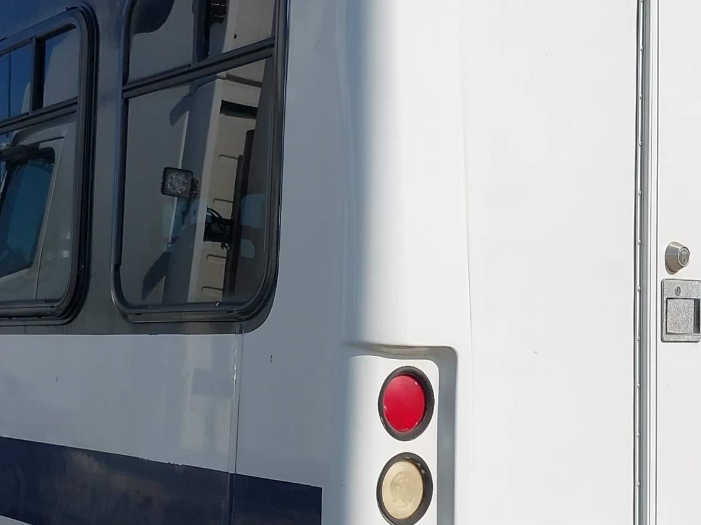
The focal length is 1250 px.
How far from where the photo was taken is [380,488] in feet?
7.86

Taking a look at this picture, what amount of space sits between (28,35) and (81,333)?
3.22 feet

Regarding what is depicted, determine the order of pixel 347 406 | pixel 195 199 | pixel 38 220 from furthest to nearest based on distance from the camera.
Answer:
pixel 38 220
pixel 195 199
pixel 347 406

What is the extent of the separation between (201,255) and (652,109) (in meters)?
1.11

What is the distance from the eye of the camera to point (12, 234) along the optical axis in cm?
366

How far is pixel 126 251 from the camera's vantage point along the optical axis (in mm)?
3118

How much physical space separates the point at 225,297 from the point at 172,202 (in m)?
0.34

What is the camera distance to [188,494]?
2756mm

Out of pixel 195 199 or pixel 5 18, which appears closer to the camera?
pixel 195 199

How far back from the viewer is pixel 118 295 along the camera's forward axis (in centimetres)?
311

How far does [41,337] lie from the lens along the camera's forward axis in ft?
11.2

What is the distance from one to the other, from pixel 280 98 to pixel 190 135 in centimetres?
36

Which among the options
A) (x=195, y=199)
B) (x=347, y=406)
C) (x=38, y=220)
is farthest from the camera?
(x=38, y=220)

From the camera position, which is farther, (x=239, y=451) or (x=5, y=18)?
(x=5, y=18)

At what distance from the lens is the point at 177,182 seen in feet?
9.67

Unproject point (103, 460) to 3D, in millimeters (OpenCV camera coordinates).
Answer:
(-613, 492, 3055)

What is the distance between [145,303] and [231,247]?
14.4 inches

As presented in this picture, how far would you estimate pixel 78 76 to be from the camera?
3.39 m

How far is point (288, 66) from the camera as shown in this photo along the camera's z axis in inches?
103

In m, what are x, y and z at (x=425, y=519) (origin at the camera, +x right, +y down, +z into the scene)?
(0.15, 0.51, 2.47)

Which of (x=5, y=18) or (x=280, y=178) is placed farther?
(x=5, y=18)

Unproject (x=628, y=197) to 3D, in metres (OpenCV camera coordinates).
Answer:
(0.64, -0.15, 2.94)

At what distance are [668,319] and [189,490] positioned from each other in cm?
120
